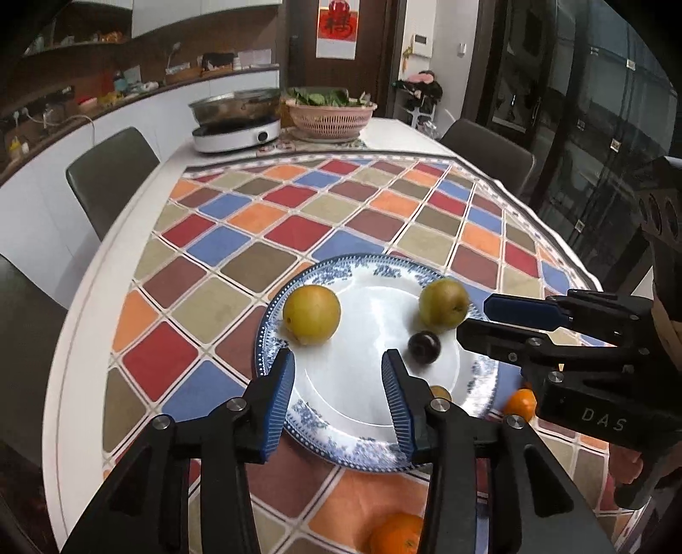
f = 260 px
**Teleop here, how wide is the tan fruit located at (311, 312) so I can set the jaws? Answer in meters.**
~0.05 m

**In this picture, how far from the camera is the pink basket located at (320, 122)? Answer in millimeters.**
~536 mm

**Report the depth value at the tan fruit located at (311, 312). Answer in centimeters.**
~19 cm

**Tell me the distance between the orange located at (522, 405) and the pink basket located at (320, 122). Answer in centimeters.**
~65 cm

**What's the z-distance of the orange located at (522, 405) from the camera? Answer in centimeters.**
~16 cm

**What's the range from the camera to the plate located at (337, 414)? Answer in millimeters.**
~179 mm

